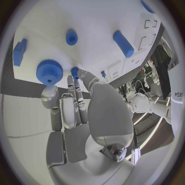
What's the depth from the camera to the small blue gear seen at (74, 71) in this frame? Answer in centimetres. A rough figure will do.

12

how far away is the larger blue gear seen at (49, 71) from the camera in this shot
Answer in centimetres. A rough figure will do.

8

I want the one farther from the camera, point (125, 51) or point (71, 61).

point (71, 61)

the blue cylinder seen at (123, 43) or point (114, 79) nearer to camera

blue cylinder seen at (123, 43)

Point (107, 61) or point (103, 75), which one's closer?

point (107, 61)

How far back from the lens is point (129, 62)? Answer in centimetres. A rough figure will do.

16

